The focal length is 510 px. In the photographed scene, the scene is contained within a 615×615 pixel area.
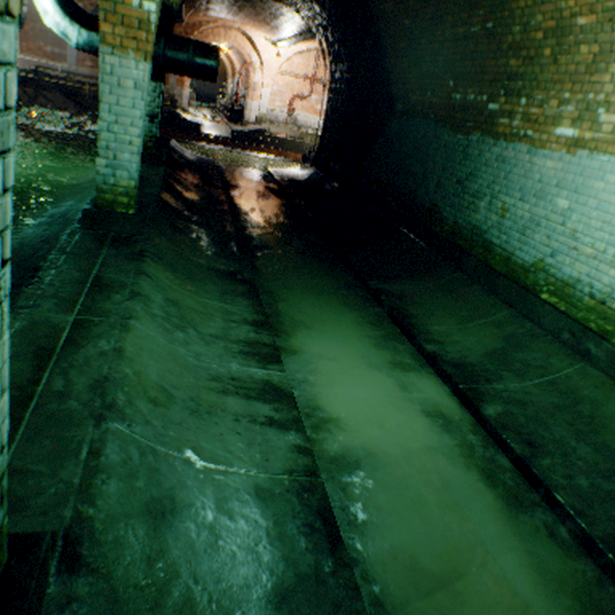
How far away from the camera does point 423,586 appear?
2770mm

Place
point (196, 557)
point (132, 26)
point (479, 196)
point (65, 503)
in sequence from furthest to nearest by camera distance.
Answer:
point (479, 196) → point (132, 26) → point (196, 557) → point (65, 503)

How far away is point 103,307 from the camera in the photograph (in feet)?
13.0

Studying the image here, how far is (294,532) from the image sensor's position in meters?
2.75

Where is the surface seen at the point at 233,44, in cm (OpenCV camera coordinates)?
(-396, -1407, 2725)

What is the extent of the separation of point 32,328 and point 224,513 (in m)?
1.86

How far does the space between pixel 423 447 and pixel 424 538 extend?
0.95 meters

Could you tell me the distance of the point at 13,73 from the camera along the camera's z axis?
44.3 inches

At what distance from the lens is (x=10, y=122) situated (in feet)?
3.78

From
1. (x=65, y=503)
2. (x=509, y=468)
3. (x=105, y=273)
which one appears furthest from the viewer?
(x=105, y=273)

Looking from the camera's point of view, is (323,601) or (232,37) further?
(232,37)

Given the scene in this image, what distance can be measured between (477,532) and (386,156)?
28.8 ft

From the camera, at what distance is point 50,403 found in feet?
9.09

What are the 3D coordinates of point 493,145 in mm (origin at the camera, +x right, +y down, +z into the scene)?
(2568, -2242, 7090)

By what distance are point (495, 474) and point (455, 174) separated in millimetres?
5411

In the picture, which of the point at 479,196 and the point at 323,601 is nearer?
the point at 323,601

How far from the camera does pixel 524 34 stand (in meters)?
6.35

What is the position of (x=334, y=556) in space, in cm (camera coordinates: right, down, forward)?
(14, 129, 267)

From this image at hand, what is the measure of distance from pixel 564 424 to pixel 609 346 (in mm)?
1058

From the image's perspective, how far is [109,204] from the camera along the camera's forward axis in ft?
18.5

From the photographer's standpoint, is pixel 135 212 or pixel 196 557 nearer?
pixel 196 557

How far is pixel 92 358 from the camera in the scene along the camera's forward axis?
129 inches

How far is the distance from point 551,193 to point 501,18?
8.44 feet
